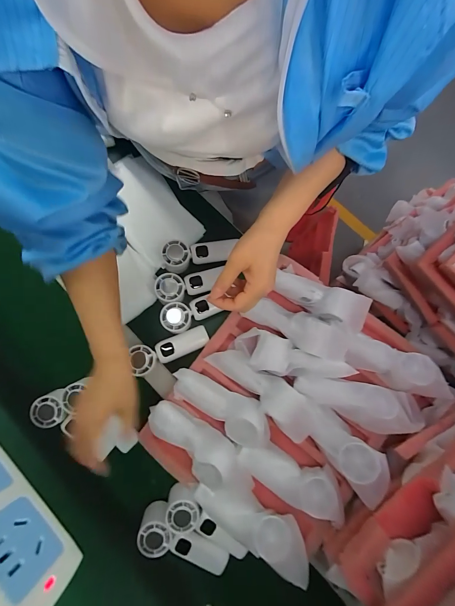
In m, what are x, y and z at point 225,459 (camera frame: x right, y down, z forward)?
(-0.004, 0.248, 0.446)

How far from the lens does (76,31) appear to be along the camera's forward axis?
172 millimetres

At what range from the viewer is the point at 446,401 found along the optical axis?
493 mm

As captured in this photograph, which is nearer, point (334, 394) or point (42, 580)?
point (42, 580)

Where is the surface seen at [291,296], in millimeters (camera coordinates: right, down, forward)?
(117, -11, 513)

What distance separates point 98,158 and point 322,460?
53.6 centimetres

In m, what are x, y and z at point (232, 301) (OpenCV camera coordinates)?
(0.007, -0.002, 0.364)

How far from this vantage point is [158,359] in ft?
1.686

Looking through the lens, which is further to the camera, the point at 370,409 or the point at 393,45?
the point at 370,409

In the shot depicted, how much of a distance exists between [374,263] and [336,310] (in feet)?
1.126

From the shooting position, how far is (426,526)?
0.367m

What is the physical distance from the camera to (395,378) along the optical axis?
473 mm

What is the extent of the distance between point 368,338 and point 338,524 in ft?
0.964

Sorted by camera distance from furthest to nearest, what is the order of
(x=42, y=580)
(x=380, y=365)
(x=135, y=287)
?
(x=135, y=287) > (x=380, y=365) > (x=42, y=580)

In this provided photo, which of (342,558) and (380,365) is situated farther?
(380,365)

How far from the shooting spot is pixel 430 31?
0.453 feet

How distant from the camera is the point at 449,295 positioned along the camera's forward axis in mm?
537

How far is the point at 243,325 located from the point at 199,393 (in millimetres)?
145

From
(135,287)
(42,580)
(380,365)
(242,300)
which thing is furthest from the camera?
(135,287)

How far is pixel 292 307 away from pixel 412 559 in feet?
1.218

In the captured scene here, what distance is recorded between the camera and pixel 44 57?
182 millimetres

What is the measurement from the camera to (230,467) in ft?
1.457

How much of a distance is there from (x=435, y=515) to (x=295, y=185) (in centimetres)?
45.3
